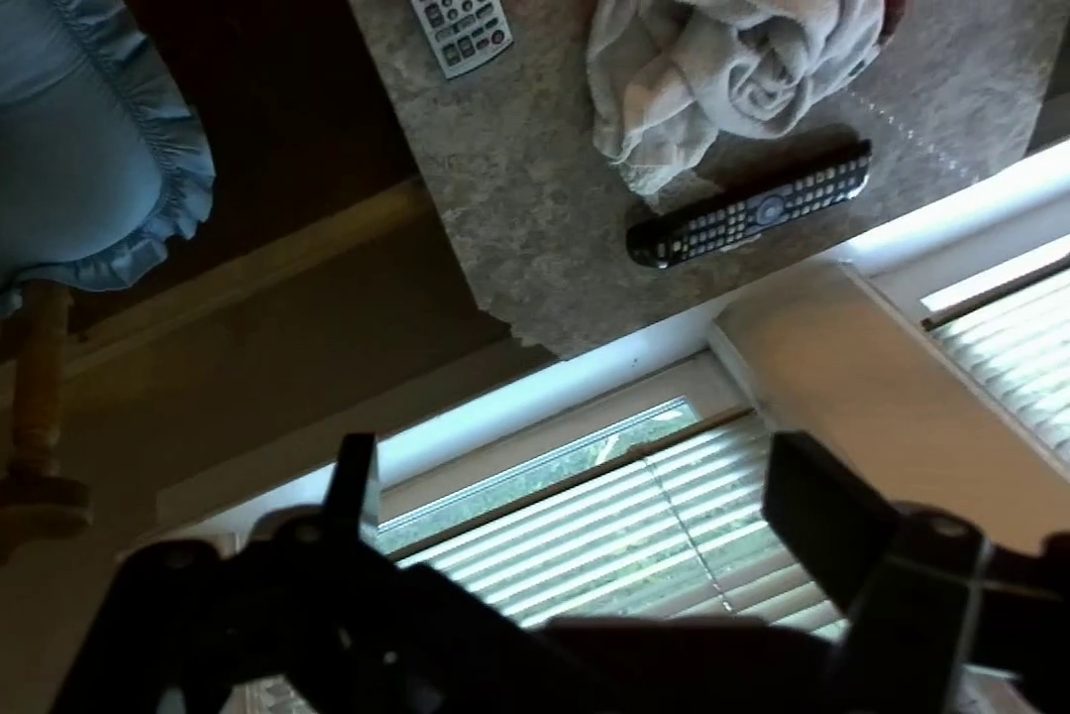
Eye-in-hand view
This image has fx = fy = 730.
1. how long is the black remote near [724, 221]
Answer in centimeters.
21.3 centimeters end to end.
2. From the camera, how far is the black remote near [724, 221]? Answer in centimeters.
Close to 60.4 centimeters.
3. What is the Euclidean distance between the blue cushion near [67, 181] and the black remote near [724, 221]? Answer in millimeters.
Around 531 millimeters.
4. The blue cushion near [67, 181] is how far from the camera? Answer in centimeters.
Close to 57.5 centimeters.
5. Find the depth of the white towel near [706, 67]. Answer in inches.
The depth is 18.7 inches.
